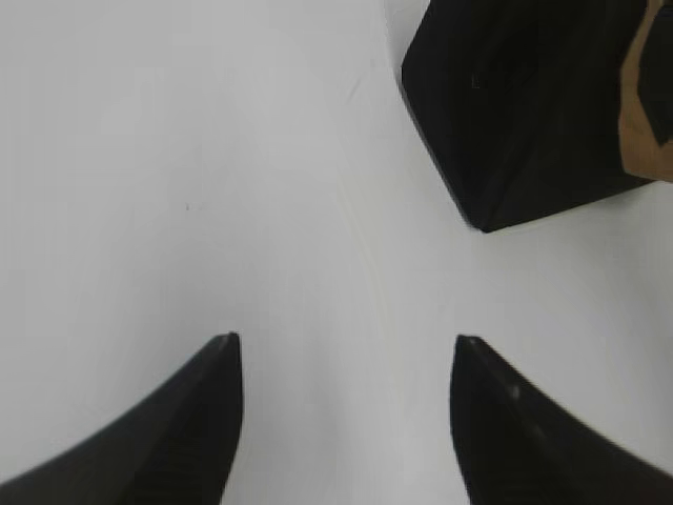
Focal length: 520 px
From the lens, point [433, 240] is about 37.7 cm away.
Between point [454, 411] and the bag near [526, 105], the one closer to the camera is point [454, 411].
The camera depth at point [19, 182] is 38.3 cm.
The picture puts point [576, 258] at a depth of 37.6 cm.
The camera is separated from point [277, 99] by 41.9 cm.
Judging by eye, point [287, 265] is 36.6 cm from the camera.
